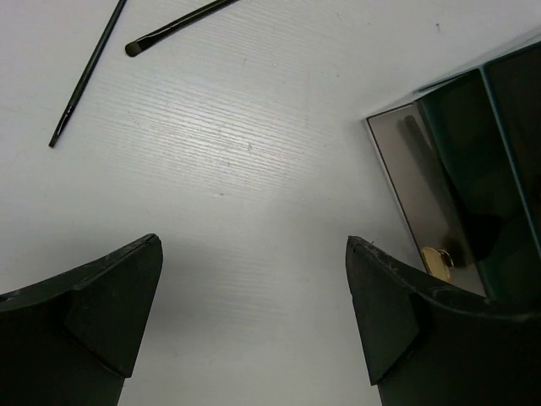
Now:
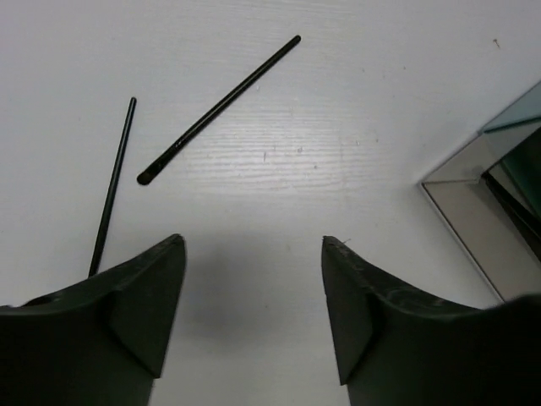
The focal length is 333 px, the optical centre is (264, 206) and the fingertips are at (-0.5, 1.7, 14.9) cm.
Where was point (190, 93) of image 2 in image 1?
out of view
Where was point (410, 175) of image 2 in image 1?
[359, 111]
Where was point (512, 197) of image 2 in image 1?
[428, 146]
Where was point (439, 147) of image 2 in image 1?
[385, 95]
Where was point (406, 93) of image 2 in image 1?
[366, 44]
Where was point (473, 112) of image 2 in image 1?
[415, 75]
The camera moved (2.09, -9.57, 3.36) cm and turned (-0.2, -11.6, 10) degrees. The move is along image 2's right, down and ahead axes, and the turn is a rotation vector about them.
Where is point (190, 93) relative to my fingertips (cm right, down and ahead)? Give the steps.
In image 1: out of view, so can't triangulate
Depth by eye ≈ 26.8 cm
Right of the camera = (x - centre x) * depth / focal length = (190 - 264) * 26.8 / 333 = -6.0 cm
Down from the camera = (y - centre y) * depth / focal length = (93 - 206) * 26.8 / 333 = -9.1 cm
From the fingertips = (right, down, depth) - fingertips = (-6.0, -9.1, 26.8) - (-0.5, 1.7, 14.9) = (-5.5, -10.8, 11.9) cm
Between the fingers? no
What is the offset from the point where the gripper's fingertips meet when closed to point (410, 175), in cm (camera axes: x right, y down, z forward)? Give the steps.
In image 1: (359, 111)
Lens distortion: small
Corrected for the turn = (359, 111) rotated by (0.2, 11.6, -10) degrees = (417, 80)
Disparity in y = 80 - 175 = -95 px
Pixels from centre = 80 - 206 = -126 px
Depth = (focal length * move down - pixels from centre * move ahead) / disparity = (333 * (-9.57) - (-126) * 3.36) / (-95) = (-3186.81 - (-423.36)) / (-95) = -2763.45 / (-95) = 29.1 cm
Right of the camera = (x - centre x) * depth / focal length = (410 - 264) * 29.1 / 333 = 12.8 cm
Down from the camera = (y - centre y) * depth / focal length = (175 - 206) * 29.1 / 333 = -2.7 cm
From the fingertips = (right, down, depth) - fingertips = (12.8, -2.7, 29.1) - (-0.5, 1.7, 14.9) = (13.3, -4.4, 14.2) cm
Between the fingers? no
